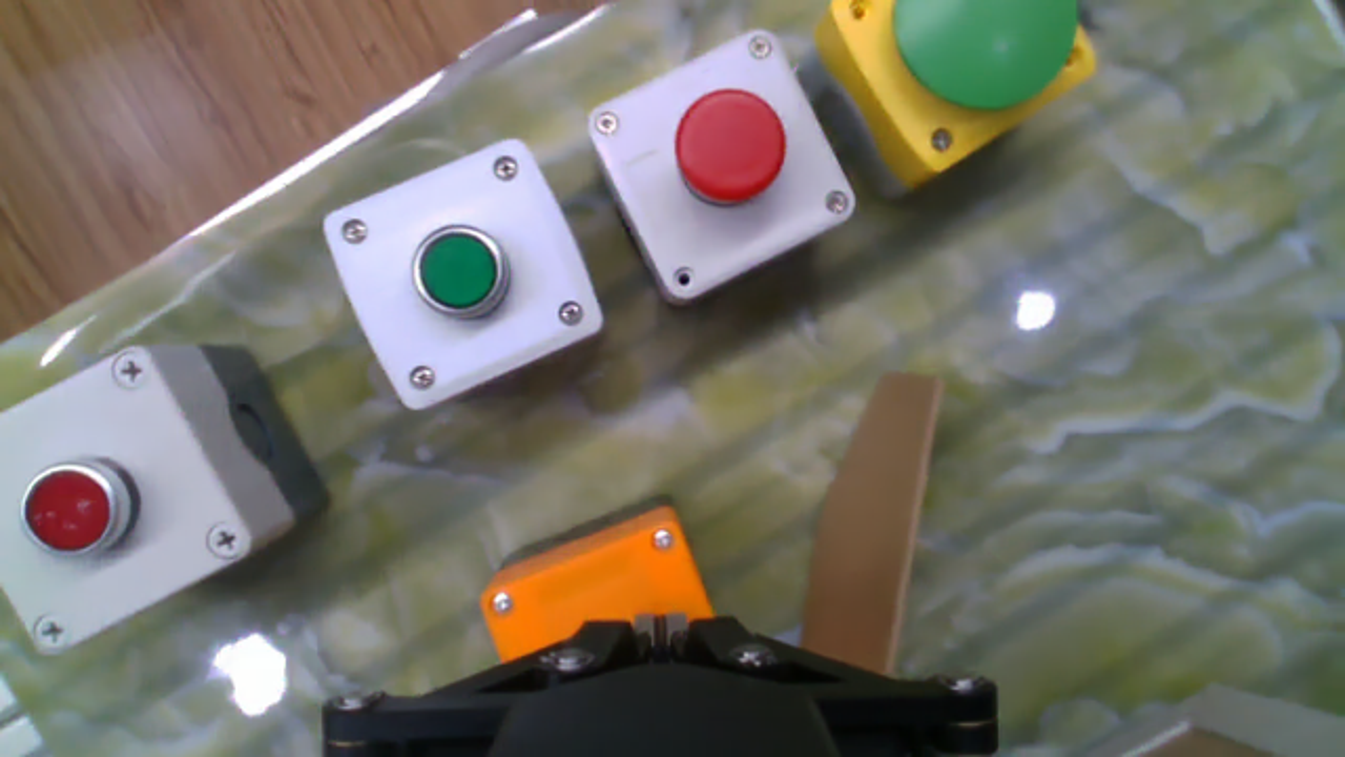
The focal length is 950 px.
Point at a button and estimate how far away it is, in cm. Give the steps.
Location: (730, 133)
Endpoints: (731, 91), (731, 202)
Size in pixels = 202 - 91 = 111 px
Physical size ≈ 3.4 cm
Depth = focal length × physical size / size in pixels = 950 × 3.4 / 111 = 29.1 cm
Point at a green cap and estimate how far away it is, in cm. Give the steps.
Location: (988, 49)
Endpoints: (902, 54), (1068, 54)
Size in pixels = 1068 - 902 = 166 px
Physical size ≈ 5.3 cm
Depth = focal length × physical size / size in pixels = 950 × 5.3 / 166 = 30.3 cm
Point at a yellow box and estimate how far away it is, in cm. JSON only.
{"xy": [908, 114], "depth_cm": 32.4}
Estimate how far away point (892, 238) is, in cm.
39.0
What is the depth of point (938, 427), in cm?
39.0
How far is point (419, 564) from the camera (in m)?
0.38
